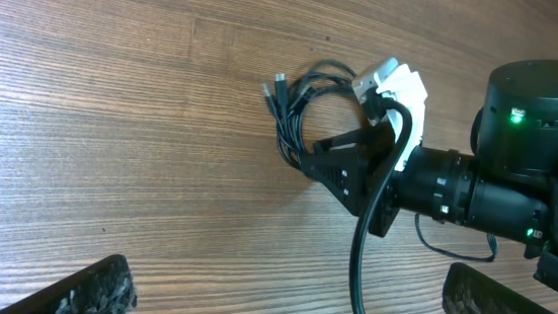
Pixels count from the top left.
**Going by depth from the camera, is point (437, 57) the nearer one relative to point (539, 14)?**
yep

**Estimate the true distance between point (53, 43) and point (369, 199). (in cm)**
about 27.3 cm

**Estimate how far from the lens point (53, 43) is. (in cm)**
about 26.5 cm

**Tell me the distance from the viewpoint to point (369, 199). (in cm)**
about 23.2 cm

